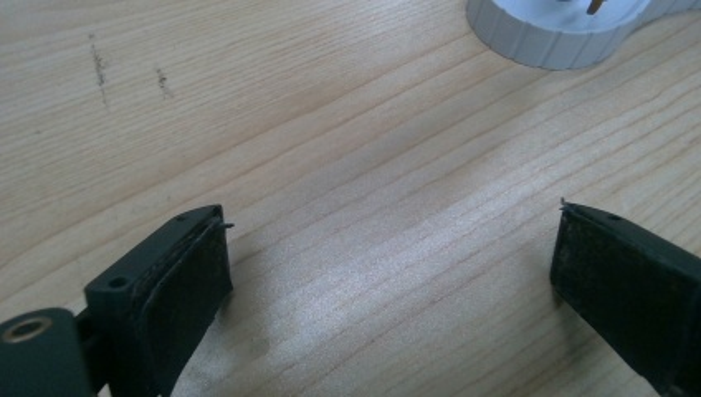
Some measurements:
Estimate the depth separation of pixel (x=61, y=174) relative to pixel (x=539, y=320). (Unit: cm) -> 2.4 cm.
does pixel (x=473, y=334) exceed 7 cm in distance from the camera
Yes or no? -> Yes.
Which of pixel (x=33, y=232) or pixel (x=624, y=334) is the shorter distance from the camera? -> Pixel (x=624, y=334).
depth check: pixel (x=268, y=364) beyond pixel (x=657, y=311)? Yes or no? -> Yes.
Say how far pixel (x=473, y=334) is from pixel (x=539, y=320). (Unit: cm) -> 1.8 cm.
